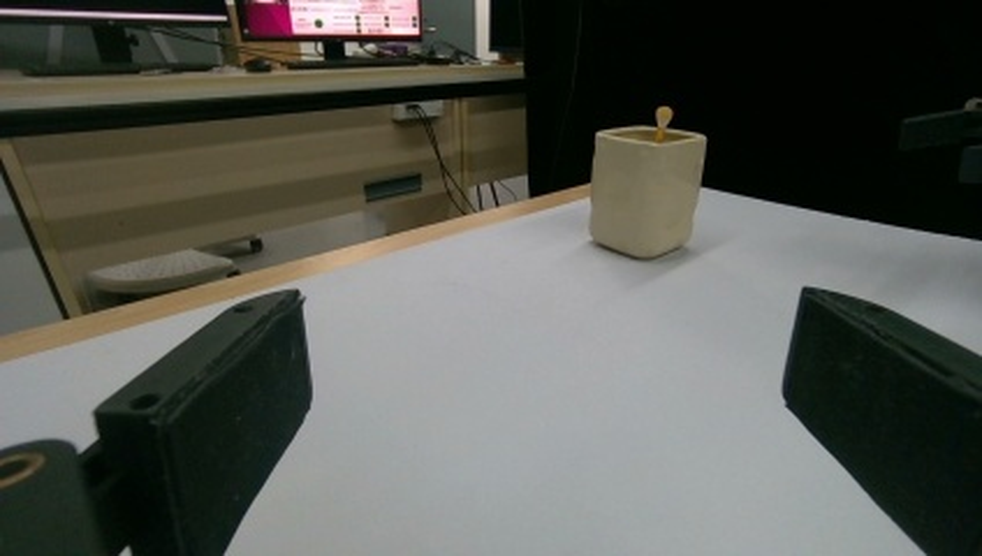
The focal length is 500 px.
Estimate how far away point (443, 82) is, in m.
1.369
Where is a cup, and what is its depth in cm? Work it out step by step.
Position in the image: (645, 179)
Edge pixels: (592, 185), (695, 198)
Span in the image = √((695 - 592)² + (198 - 185)²) = 104 px
Actual span ≈ 9.4 cm
Depth = focal length × actual span / span in the image = 500 × 9.4 / 104 = 45.2 cm
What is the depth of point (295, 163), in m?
1.421
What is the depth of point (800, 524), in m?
0.208
